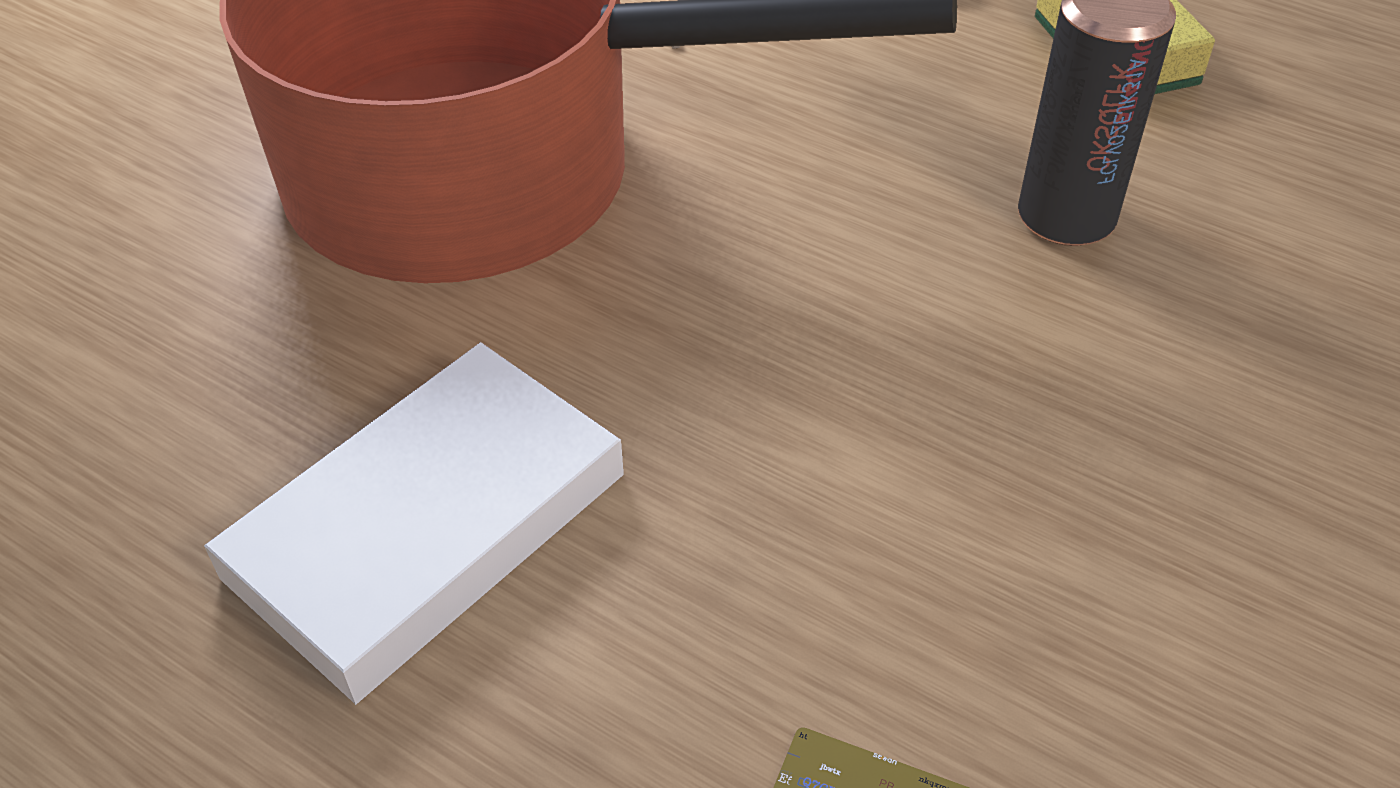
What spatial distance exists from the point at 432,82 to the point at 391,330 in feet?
0.668

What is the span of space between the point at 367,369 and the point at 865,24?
0.291m

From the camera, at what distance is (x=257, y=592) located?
0.562m

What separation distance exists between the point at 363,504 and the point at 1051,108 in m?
0.380

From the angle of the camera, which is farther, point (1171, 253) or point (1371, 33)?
point (1371, 33)

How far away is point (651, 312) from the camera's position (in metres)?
0.704

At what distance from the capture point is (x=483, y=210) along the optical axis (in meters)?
0.688

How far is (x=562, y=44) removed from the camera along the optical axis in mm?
811

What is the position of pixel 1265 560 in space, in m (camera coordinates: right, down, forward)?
(0.245, 0.072, 0.600)

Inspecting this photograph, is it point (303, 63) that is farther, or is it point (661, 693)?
point (303, 63)

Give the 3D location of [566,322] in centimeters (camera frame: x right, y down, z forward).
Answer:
(-6.8, -3.6, 70.0)

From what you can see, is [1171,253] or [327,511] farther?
[1171,253]

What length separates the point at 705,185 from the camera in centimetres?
77.0

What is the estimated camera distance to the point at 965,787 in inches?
20.88

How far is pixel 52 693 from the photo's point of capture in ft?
1.842

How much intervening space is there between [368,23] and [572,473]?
351 mm

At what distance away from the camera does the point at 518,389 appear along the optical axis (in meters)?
0.634
